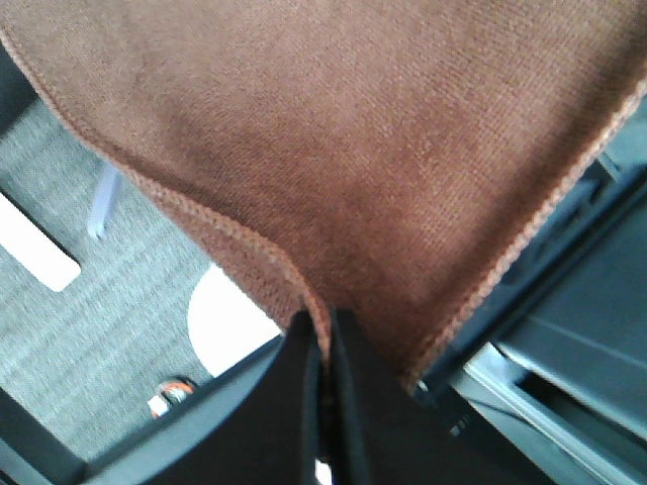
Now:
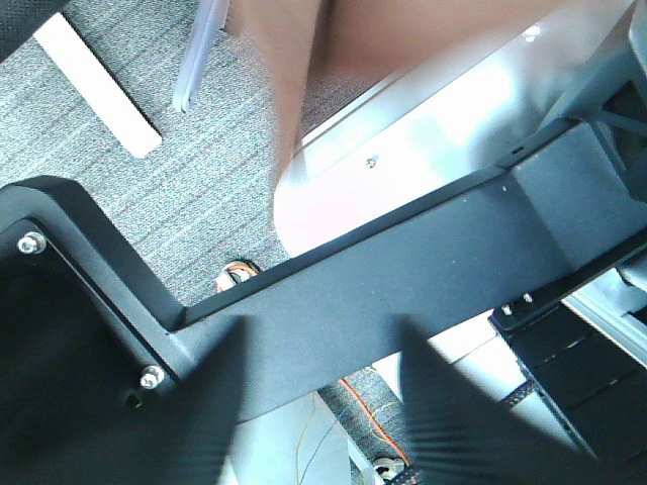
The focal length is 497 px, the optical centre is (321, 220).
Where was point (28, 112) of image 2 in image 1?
out of view
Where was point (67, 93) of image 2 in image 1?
out of view
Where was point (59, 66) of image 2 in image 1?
out of view
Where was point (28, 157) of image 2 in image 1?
out of view
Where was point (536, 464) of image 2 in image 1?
on the gripper
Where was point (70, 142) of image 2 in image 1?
out of view
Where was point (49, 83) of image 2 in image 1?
out of view
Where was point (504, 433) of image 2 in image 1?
on the gripper
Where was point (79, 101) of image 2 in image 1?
out of view
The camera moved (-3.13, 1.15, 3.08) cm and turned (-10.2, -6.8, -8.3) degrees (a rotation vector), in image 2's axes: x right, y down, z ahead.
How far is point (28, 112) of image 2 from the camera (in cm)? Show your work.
Match in image 1: out of view, so can't triangulate
Depth by eye ≈ 98.6 cm
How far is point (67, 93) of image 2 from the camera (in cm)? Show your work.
Match in image 1: out of view, so can't triangulate
Depth by eye ≈ 97.2 cm
